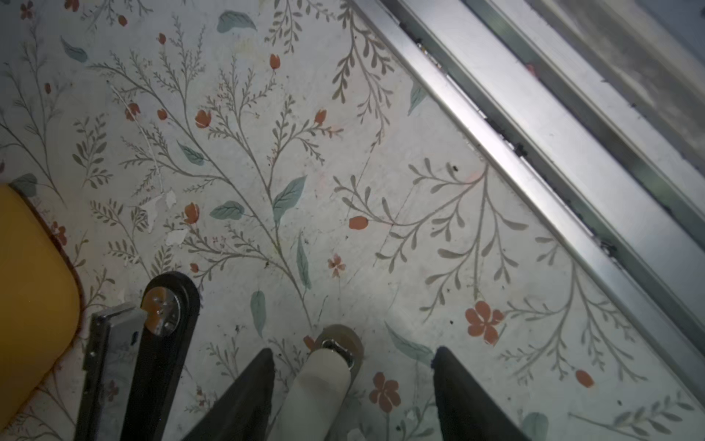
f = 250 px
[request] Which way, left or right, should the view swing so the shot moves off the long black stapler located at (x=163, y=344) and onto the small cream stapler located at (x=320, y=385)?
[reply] Right.
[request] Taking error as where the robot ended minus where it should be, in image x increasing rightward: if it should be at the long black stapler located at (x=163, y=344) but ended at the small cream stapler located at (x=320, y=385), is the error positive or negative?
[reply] Positive.
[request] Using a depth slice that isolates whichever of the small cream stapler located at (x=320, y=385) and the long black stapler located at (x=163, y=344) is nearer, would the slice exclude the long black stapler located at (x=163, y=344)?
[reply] Yes.
